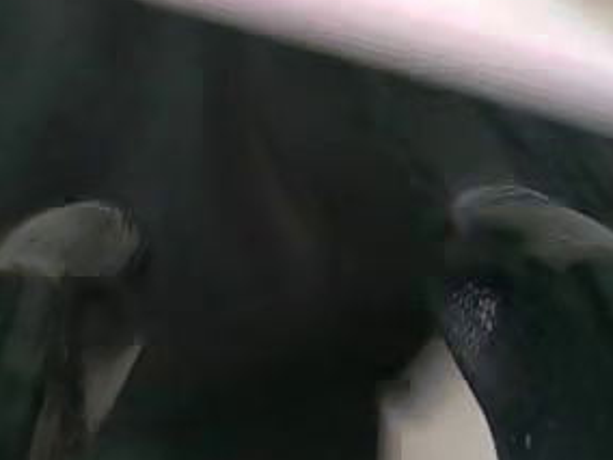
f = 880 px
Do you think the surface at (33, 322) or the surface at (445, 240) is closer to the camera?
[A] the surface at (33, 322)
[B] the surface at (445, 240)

A

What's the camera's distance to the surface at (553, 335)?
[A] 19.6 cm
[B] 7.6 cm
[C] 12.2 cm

B

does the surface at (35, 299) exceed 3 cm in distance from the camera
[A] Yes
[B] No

A

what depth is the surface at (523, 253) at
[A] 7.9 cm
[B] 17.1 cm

A

